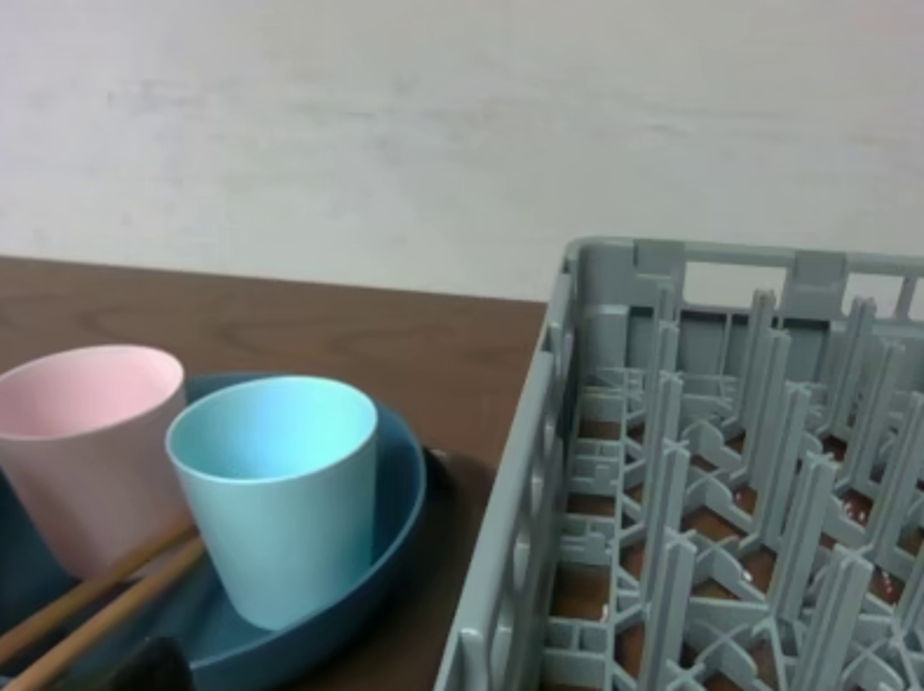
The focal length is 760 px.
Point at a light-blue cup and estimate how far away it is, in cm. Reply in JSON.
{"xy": [273, 441], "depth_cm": 31.4}
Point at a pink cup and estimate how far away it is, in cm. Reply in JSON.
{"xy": [55, 443], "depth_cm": 27.4}
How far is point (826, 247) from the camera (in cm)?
56.0
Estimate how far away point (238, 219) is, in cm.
62.0
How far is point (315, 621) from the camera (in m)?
0.266
